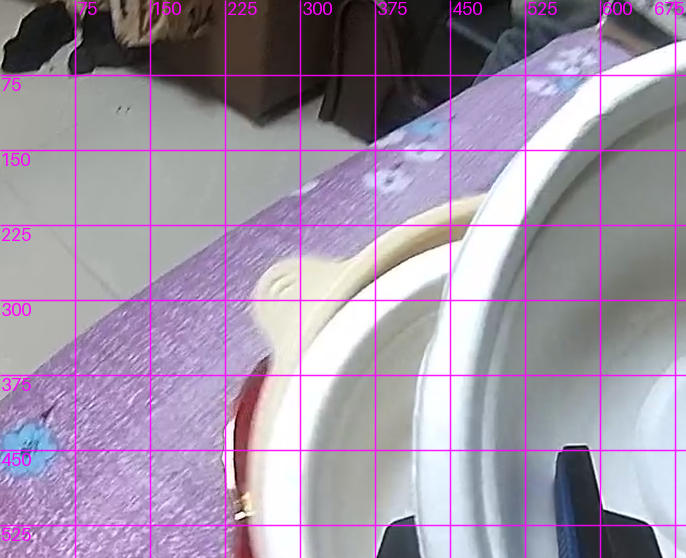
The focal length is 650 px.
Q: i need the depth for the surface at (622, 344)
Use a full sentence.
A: The camera is separated from the surface at (622, 344) by 122 mm.
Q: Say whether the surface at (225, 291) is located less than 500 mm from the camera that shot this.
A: Yes
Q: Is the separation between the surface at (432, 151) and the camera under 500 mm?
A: Yes
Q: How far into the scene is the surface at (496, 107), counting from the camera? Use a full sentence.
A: In camera coordinates, the surface at (496, 107) has a depth of 330 mm.
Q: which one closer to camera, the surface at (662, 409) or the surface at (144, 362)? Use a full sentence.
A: Between the surface at (662, 409) and the surface at (144, 362), the lens is nearest to the surface at (662, 409).
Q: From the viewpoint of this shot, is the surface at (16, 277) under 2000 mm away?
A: Yes
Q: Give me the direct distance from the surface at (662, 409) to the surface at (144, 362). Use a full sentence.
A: The distance separating the surface at (662, 409) and the surface at (144, 362) is roughly 169 mm.
